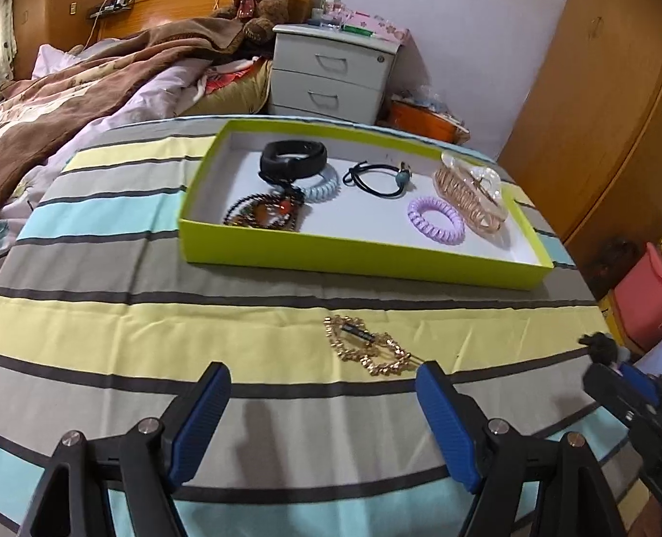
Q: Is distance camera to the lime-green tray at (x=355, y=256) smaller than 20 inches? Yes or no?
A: Yes.
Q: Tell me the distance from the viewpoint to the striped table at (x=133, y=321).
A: 5 inches.
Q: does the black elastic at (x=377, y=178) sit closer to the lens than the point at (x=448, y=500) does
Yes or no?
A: No.
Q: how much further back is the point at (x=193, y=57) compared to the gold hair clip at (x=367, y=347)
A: 19 inches.
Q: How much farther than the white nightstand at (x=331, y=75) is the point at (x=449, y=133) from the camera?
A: 10 inches.
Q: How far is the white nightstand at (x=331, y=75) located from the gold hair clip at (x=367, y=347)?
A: 37 inches.
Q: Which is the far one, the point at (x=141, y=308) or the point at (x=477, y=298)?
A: The point at (x=477, y=298).
